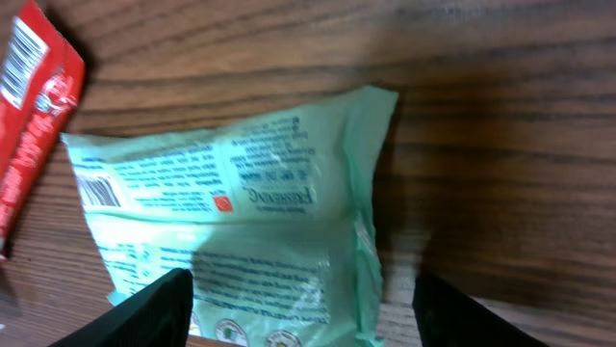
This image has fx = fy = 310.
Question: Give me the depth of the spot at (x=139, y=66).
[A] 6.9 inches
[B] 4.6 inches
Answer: B

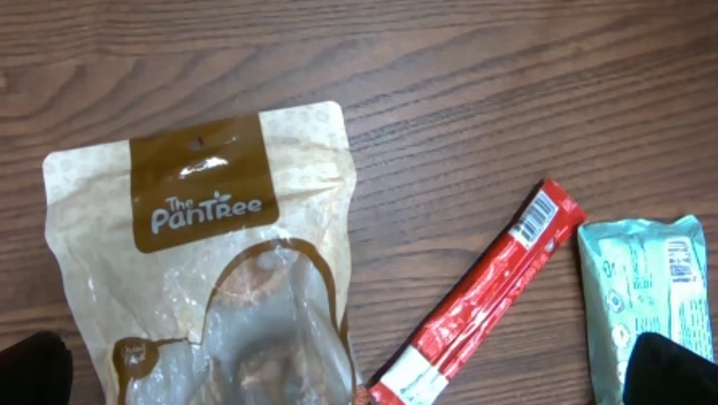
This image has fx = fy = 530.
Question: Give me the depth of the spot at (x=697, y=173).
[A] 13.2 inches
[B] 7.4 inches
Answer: A

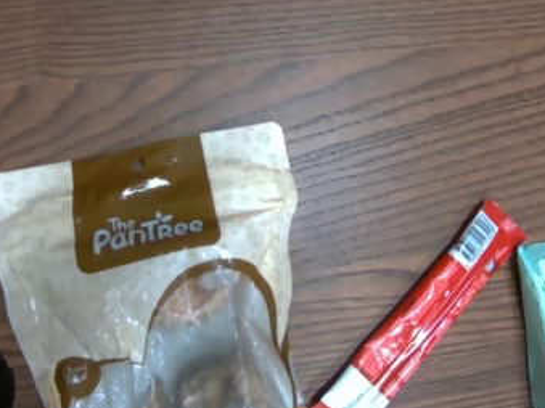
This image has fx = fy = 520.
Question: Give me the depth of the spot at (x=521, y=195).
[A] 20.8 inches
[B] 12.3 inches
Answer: B

